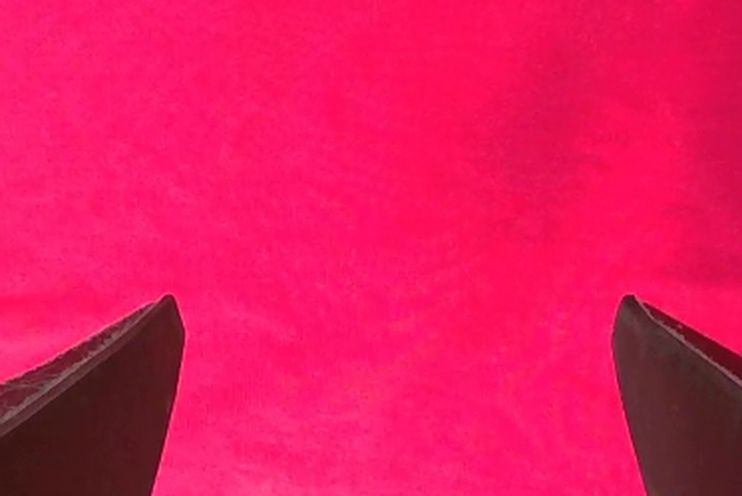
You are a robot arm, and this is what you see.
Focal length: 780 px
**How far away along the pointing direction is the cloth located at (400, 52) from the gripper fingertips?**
about 0.078 m

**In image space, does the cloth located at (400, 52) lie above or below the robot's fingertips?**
above

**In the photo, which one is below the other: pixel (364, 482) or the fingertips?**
pixel (364, 482)

